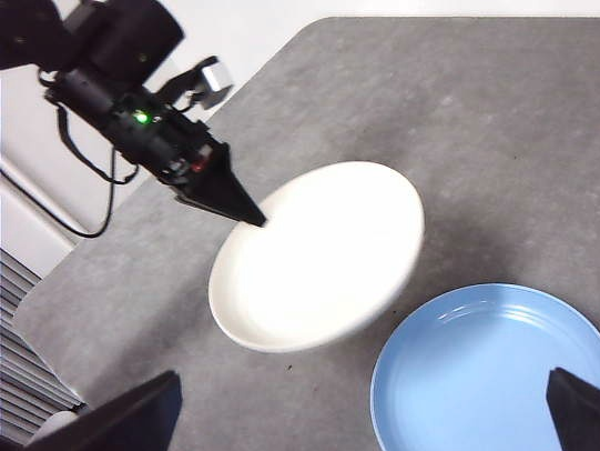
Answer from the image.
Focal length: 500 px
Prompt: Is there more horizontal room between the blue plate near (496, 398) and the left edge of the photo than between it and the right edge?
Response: yes

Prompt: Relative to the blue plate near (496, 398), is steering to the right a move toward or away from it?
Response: toward

